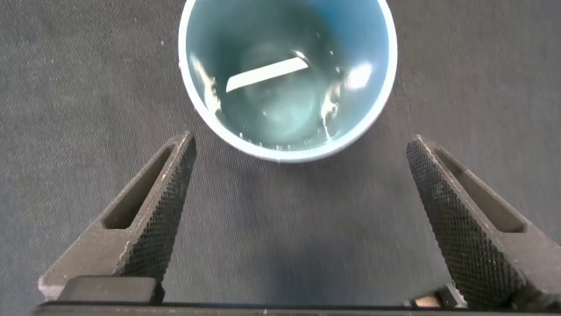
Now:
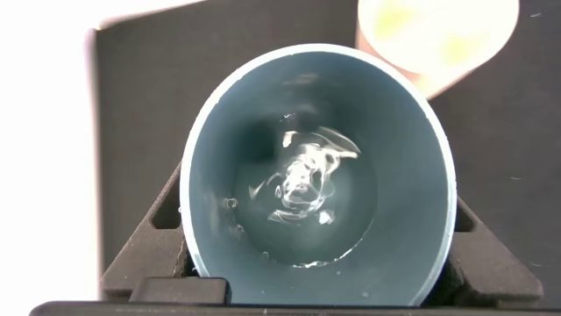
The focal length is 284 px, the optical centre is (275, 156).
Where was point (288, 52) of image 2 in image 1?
out of view
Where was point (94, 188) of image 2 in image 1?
out of view
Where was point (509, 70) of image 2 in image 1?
out of view
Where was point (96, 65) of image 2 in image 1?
out of view
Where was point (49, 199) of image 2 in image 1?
out of view
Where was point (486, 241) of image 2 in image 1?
on the gripper
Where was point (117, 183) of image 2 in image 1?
out of view
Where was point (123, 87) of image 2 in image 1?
out of view
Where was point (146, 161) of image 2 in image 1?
out of view
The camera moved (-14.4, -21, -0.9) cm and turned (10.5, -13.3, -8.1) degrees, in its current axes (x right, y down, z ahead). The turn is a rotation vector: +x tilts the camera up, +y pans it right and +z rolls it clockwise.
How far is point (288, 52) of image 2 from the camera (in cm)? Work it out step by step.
In image 1: out of view, so can't triangulate
Depth by eye ≈ 7.6 cm
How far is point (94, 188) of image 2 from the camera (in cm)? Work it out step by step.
In image 1: out of view, so can't triangulate
Depth by eye ≈ 28.5 cm
